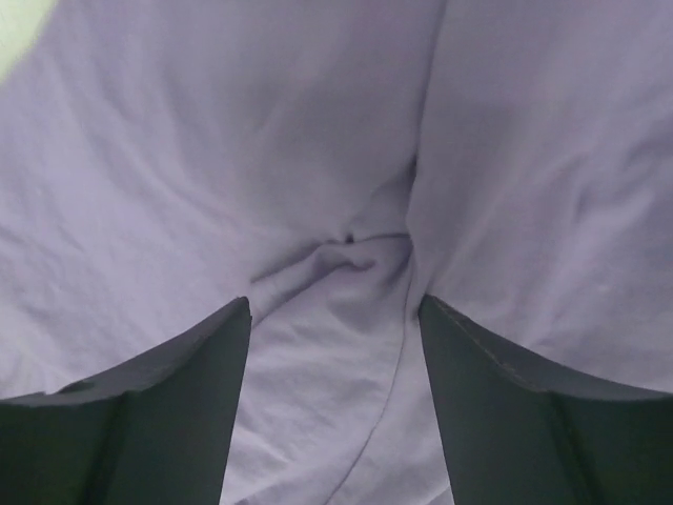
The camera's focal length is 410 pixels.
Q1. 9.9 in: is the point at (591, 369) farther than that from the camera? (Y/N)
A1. N.

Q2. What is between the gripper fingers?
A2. Part of the greyish-purple fabric is between the gripper fingers.

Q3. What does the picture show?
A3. A close-up of wrinkled greyish-purple fabric with two dark gripper fingers at the bottom of the view.

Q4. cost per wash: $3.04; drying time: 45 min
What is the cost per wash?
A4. The cost per wash is $3.04.

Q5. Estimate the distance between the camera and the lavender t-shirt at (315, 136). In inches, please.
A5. 6.3 in.

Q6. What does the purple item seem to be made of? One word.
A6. Fabric

